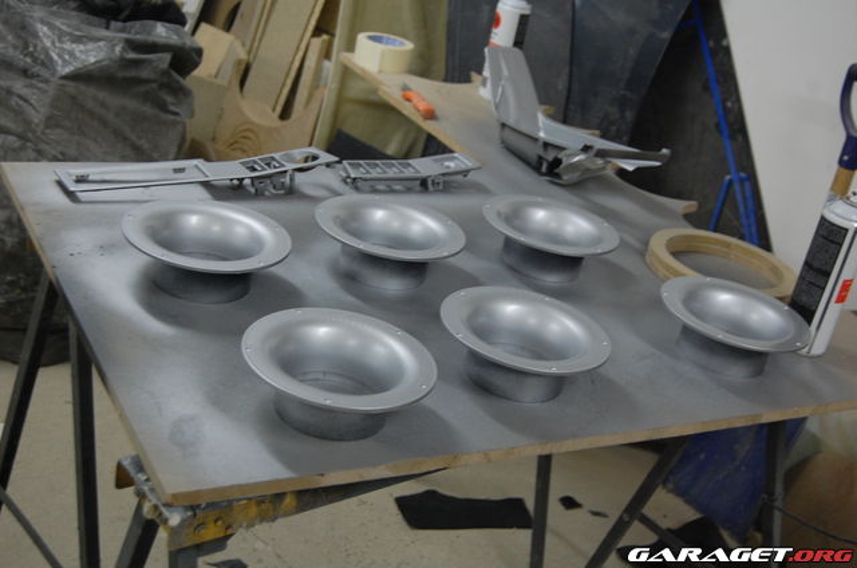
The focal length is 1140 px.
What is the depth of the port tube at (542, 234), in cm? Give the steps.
Edges: (483, 207), (619, 244)
Actual size ≈ 18.9 cm
Size in pixels = √((619 − 483)² + (244 − 207)²) = 141 px
Depth = focal length × actual size ÷ size in pixels = 1140 × 18.9 ÷ 141 = 152.8 cm
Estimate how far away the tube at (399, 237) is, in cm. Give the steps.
Edges: (314, 212), (465, 247)
Actual size ≈ 19.1 cm
Size in pixels = √((465 − 314)² + (247 − 212)²) = 155 px
Depth = focal length × actual size ÷ size in pixels = 1140 × 19.1 ÷ 155 = 140.5 cm
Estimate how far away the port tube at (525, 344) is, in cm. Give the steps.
Edges: (439, 308), (605, 363)
Actual size ≈ 18.9 cm
Size in pixels = √((605 − 439)² + (363 − 308)²) = 175 px
Depth = focal length × actual size ÷ size in pixels = 1140 × 18.9 ÷ 175 = 123.1 cm
